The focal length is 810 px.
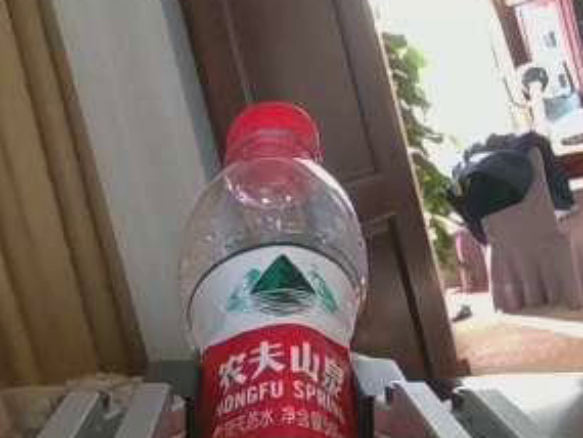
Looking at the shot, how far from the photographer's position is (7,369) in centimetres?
252.7

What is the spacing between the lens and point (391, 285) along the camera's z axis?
2644 millimetres

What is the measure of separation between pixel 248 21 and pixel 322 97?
0.351 meters

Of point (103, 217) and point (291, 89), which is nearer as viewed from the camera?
point (291, 89)

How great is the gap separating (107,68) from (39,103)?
0.598m

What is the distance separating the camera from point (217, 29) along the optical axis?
223.1cm

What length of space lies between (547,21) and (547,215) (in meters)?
1.142

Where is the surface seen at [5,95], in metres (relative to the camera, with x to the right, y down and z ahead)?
(-1.007, -0.436, 2.748)

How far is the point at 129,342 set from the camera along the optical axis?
9.895ft

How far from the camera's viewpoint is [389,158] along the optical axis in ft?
8.932

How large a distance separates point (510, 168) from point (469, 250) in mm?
462

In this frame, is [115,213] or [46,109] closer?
[115,213]

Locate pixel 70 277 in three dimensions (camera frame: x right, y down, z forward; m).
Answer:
(-0.797, 0.209, 2.856)

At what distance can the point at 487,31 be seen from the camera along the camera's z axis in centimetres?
307.4

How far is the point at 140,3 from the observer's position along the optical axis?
2.283 metres

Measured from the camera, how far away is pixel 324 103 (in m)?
2.517

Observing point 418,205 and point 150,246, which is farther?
point 418,205
